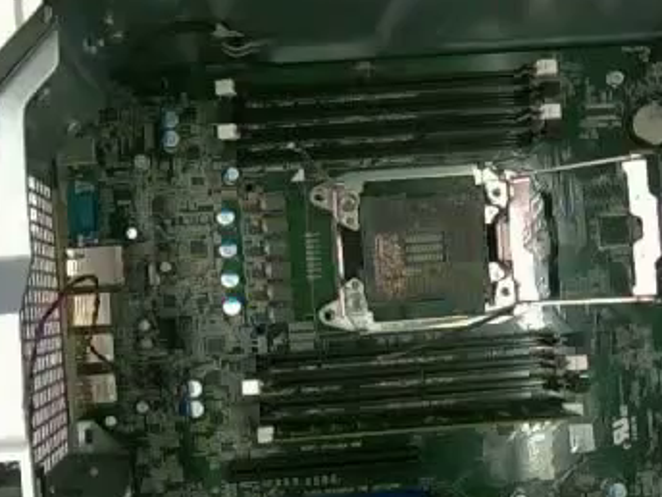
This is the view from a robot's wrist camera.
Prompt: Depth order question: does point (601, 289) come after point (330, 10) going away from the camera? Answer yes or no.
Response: Yes

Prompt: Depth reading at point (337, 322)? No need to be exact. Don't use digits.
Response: Fourteen inches

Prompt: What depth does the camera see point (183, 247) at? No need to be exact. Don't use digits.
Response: Fourteen inches

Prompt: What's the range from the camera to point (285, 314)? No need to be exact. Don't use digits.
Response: Fourteen inches

